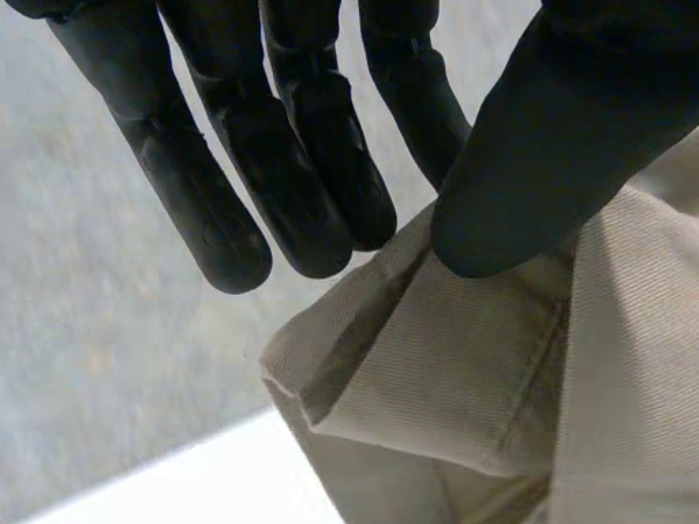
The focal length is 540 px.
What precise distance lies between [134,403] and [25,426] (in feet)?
0.390

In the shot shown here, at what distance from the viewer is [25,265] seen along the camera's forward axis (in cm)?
62.3

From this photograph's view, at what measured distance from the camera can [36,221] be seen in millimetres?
623

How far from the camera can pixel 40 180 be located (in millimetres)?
621

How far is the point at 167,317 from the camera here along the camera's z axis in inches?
26.34

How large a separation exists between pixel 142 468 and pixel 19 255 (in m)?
0.291

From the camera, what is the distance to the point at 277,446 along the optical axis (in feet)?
1.970

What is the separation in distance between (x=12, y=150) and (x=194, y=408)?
1.190ft

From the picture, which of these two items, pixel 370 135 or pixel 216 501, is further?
pixel 370 135

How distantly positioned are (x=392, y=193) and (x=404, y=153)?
0.057 metres

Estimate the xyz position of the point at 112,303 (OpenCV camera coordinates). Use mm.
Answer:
(-282, 50, 651)

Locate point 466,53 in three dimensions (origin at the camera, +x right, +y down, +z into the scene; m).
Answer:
(0.167, -0.297, 0.765)

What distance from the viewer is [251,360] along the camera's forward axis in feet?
2.304

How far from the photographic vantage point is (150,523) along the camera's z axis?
0.522m

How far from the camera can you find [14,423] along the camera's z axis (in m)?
0.629

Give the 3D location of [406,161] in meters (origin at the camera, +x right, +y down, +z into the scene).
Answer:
(0.079, -0.139, 0.748)

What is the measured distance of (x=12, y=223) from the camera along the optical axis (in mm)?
617

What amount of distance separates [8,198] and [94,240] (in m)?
0.097

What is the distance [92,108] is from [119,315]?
9.53 inches
